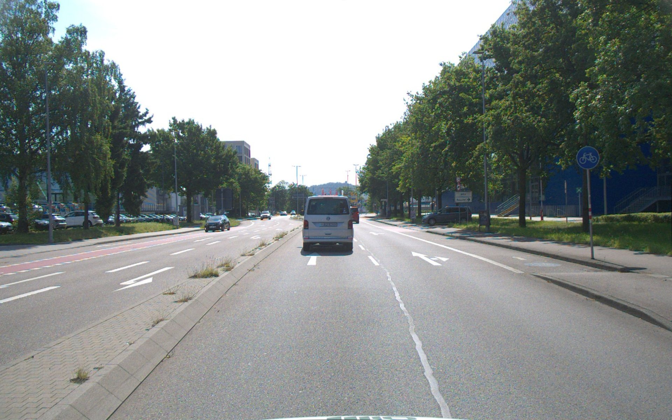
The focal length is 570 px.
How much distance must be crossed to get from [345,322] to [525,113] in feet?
99.2

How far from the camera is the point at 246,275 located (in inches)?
498

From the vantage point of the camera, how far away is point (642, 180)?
2358 inches

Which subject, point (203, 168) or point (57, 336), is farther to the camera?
point (203, 168)

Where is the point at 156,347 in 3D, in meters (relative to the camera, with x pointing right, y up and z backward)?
(-1.86, -1.35, -5.67)

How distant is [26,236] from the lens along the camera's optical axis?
35.4 m

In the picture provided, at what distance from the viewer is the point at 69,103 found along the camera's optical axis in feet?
117

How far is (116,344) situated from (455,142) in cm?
3625

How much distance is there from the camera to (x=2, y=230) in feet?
124

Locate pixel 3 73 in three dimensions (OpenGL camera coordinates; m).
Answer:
(-20.08, 7.54, -33.55)

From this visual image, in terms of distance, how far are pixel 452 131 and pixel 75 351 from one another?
38102 millimetres

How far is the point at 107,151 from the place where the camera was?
38.8 metres

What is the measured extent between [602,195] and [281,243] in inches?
1834

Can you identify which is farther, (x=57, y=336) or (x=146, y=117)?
(x=146, y=117)

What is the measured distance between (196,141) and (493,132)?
5431 centimetres

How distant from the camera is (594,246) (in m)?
18.7

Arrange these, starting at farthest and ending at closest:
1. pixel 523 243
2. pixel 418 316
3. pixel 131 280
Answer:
pixel 523 243
pixel 131 280
pixel 418 316

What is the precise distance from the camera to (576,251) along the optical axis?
17.2m

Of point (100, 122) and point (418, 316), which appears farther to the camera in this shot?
point (100, 122)

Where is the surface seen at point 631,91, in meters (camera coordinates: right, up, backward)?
(9.24, 3.49, -18.03)

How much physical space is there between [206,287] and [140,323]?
2.54m

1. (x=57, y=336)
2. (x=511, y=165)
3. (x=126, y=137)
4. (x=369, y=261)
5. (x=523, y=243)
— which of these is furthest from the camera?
(x=126, y=137)

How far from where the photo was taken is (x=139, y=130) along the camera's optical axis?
52.6 m
